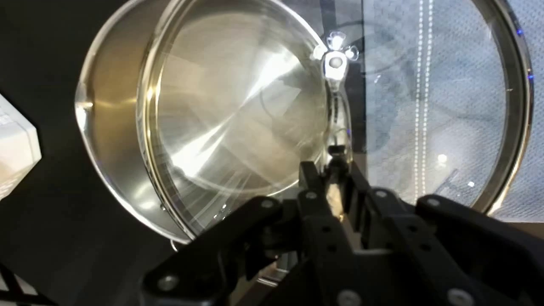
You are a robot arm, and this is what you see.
Q: Work out how far the spot at (208, 264) is from the camera's viewpoint. Report lengths in cm. Format: JSON
A: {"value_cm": 9.0}
Q: Depth to the spot at (37, 212), please. Report lengths in cm. Format: JSON
A: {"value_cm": 49.6}
Q: How far from the camera would you say the spot at (205, 273) is (cm)? Format: JSON
A: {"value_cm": 8.7}
Q: Looking at this photo, what's the depth of the spot at (36, 252) (cm)? Format: JSON
A: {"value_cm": 52.4}
Q: Need depth of the spot at (317, 205) from the camera. Report lengths in cm. Format: JSON
A: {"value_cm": 12.2}
Q: How long would a straight line from the spot at (208, 264) to the spot at (36, 252) be (cm)? Format: JSON
A: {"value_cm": 59.3}
Q: What depth does the camera see the spot at (103, 228) at (cm)? Format: JSON
A: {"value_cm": 48.6}
Q: Measure the straight-line distance from the spot at (317, 205) to the spot at (103, 228). Report lengths in cm. Format: JSON
A: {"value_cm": 47.1}
